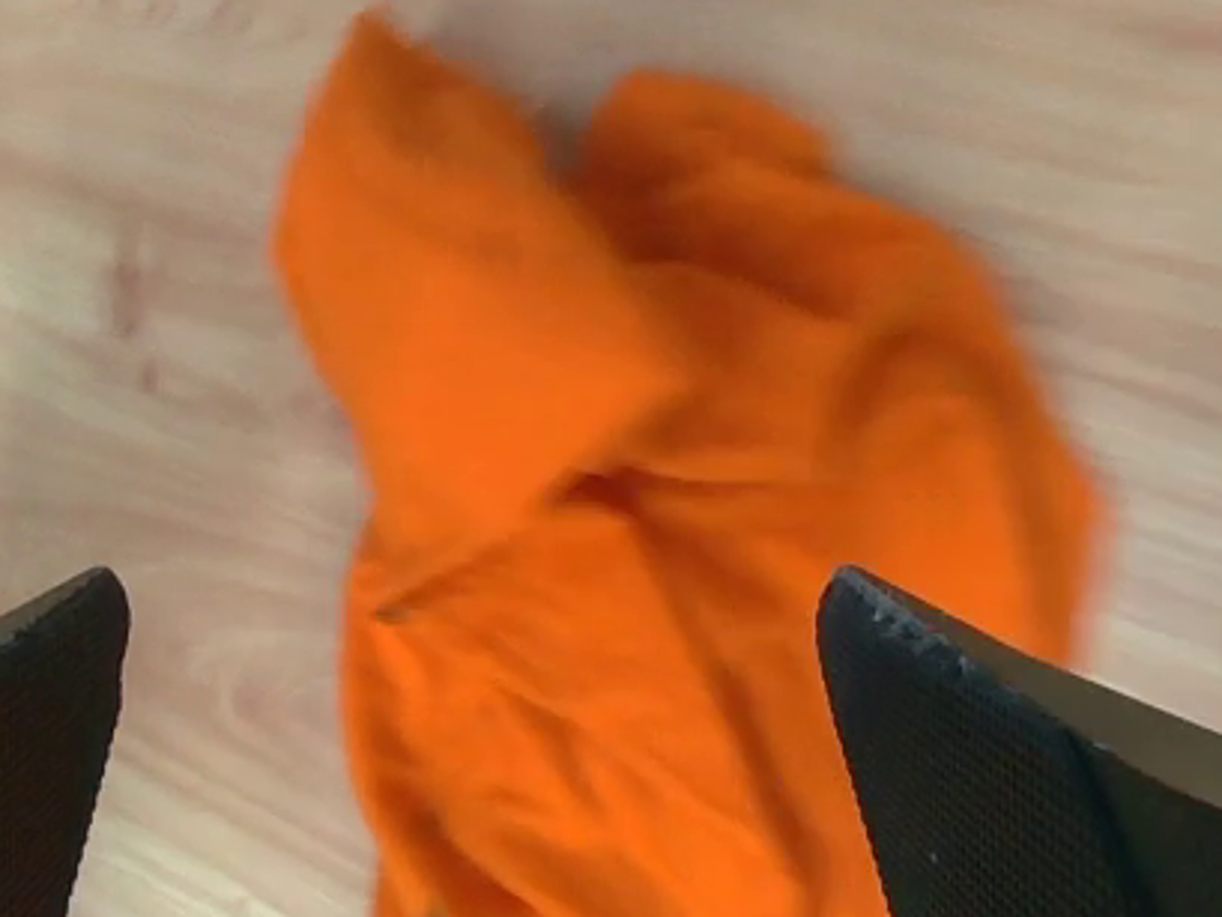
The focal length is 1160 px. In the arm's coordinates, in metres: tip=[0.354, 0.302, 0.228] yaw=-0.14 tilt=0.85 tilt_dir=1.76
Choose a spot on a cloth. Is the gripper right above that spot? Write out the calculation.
Cloth: pixel (658, 383)
Where the gripper would land: (693, 474)
Offset right in the image ~ 0.000 m
Offset up in the image ~ 0.024 m
Image right, in the arm's axes = (cos(yaw), sin(yaw)) = (cos(-0.14), sin(-0.14)) = (0.990, -0.140)
Image up, in the arm's axes = (-sin(yaw), cos(yaw)) = (0.140, 0.990)
Move = offset right * image right + offset up * image up = 0.000 * (0.990, -0.140) + 0.024 * (0.140, 0.990) = (0.003, 0.024) m
Goal = tip + move = (0.354, 0.302) + (0.003, 0.024) = (0.357, 0.326) m
Length of the move = sqrt(0.003**2 + 0.024**2) = 0.024 m
Lined up (within 0.02 m)? 0.024 >= 0.02, so no
